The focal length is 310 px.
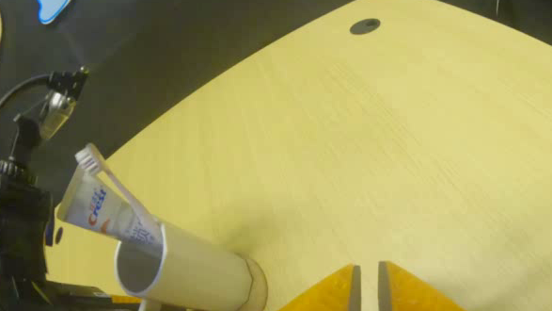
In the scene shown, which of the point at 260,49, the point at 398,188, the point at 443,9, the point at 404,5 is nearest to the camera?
the point at 398,188

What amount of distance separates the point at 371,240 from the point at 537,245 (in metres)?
0.133

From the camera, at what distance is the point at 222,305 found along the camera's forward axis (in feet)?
0.744

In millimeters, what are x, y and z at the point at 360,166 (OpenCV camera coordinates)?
(81, 11, 290)

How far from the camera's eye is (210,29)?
1.820 ft

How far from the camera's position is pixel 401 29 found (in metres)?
0.419

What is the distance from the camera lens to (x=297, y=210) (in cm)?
29.2

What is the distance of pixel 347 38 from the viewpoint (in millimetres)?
473

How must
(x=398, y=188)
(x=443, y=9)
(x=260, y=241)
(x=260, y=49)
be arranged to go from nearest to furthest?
(x=398, y=188), (x=260, y=241), (x=443, y=9), (x=260, y=49)

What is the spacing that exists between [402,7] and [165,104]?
0.536 meters

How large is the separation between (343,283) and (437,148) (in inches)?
7.69

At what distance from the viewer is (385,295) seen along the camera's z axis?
0.345 feet

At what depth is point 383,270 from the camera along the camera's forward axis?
12.7 centimetres

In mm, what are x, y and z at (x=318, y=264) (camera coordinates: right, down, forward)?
(32, 103, 243)

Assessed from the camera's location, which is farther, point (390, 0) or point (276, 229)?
point (390, 0)

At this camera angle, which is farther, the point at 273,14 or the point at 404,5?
the point at 273,14

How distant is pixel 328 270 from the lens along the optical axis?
0.235 m

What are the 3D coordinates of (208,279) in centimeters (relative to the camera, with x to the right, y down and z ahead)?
(-5.5, 10.2, 21.2)

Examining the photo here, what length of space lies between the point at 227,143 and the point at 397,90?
23.8 cm

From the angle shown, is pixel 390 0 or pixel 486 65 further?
pixel 390 0

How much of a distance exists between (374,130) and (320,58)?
0.213 meters

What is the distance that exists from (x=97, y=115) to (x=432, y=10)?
2.388 ft

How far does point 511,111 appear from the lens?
0.235 m
